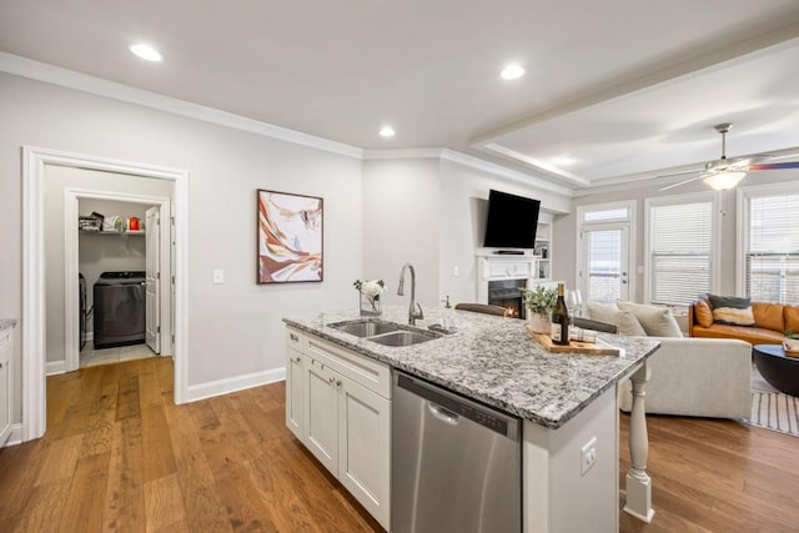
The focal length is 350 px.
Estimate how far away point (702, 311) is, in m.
4.520
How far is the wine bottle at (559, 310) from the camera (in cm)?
165.8
